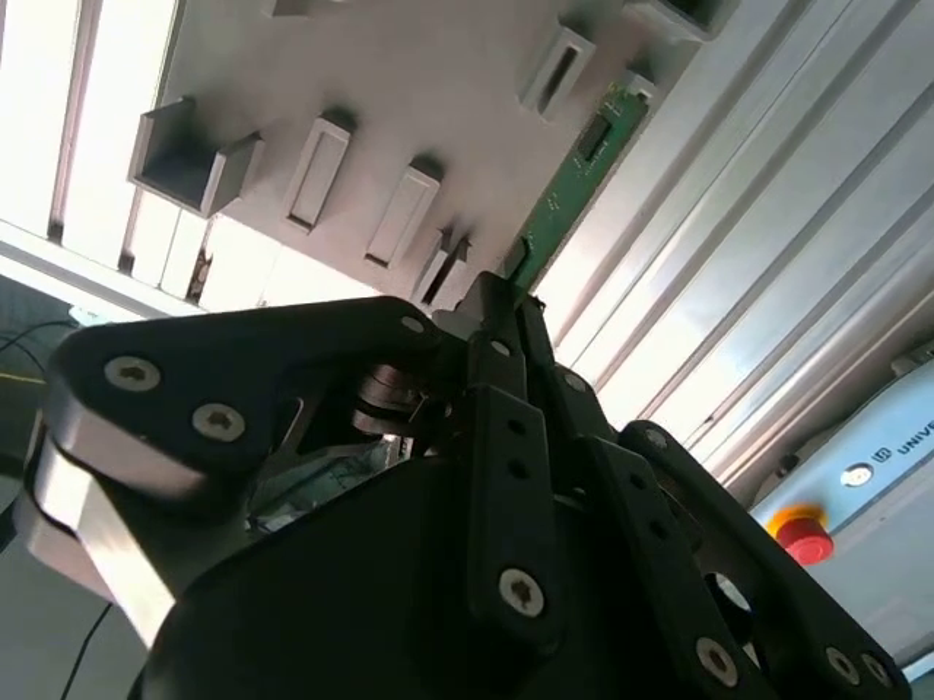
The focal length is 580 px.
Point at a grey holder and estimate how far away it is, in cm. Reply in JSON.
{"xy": [172, 166], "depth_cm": 27.1}
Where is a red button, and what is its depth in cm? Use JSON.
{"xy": [806, 540], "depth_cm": 33.6}
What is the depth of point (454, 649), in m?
0.063
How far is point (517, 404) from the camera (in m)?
0.102
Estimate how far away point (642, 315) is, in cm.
33.1
